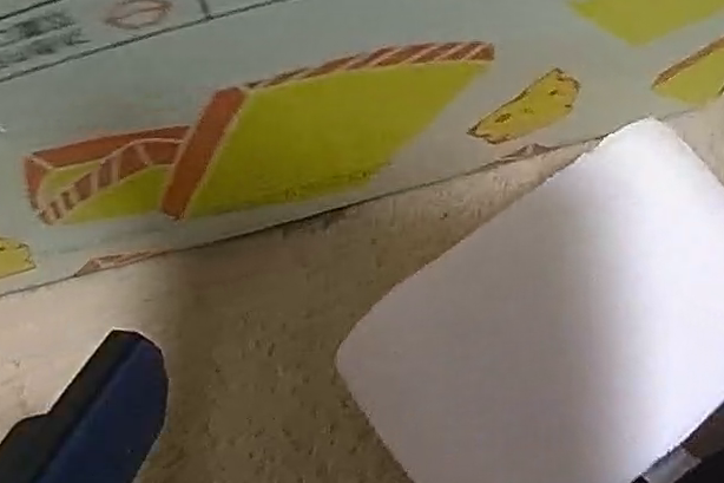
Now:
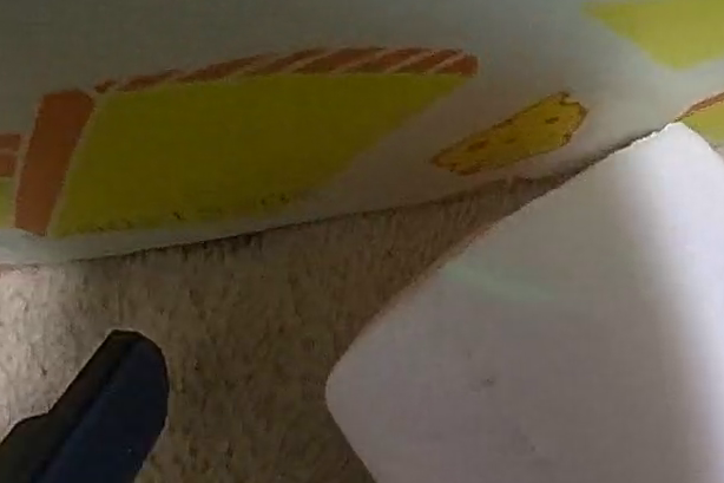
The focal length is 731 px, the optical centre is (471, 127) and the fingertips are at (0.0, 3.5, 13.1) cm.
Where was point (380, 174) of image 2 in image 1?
[434, 148]
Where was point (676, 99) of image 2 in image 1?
[644, 70]
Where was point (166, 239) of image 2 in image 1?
[275, 217]
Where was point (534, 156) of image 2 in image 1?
[546, 126]
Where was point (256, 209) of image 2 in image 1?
[344, 185]
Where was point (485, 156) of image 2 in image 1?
[509, 126]
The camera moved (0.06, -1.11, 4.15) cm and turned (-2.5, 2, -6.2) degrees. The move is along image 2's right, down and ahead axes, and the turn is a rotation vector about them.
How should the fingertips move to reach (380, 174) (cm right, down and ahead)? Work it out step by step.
In image 1: (434, 148)
Lens distortion: small
Without the rotation = (434, 148) rotated by (2.5, -2, 6.2) degrees = (408, 111)
Parallax in y = 111 - 174 = -63 px
Pixels from centre = 111 - 127 = -16 px
Depth = (focal length * move down - pixels from centre * move ahead) / parallax = (731 * (-1.11) - (-16) * 4.15) / (-63) = (-811.41 - (-66.4)) / (-63) = -745.01 / (-63) = 11.8 cm
Right of the camera = (x - centre x) * depth / focal length = (380 - 471) * 11.8 / 731 = -1.5 cm
Down from the camera = (y - centre y) * depth / focal length = (174 - 127) * 11.8 / 731 = 0.8 cm
Offset = (right, down, depth) - fingertips = (-1.5, 0.8, 11.8) - (0.0, 3.5, 13.1) = (-1.5, -2.7, -1.3) cm
Between the fingers? no
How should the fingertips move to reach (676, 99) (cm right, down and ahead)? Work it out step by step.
In image 1: (644, 70)
Lens distortion: small
Without the rotation = (644, 70) rotated by (2.5, -2, 6.2) degrees = (625, 56)
Parallax in x = 625 - 676 = -51 px
Pixels from centre = 625 - 471 = 154 px
Depth = (focal length * move right - pixels from centre * move ahead) / parallax = (731 * 0.06 - 154 * 4.15) / (-51) = (43.86 - 639.1) / (-51) = -595.24 / (-51) = 11.7 cm
Right of the camera = (x - centre x) * depth / focal length = (676 - 471) * 11.7 / 731 = 3.3 cm
Down from the camera = (y - centre y) * depth / focal length = (99 - 127) * 11.7 / 731 = -0.4 cm
Offset = (right, down, depth) - fingertips = (3.3, -0.4, 11.7) - (0.0, 3.5, 13.1) = (3.3, -3.9, -1.4) cm
Between the fingers? no
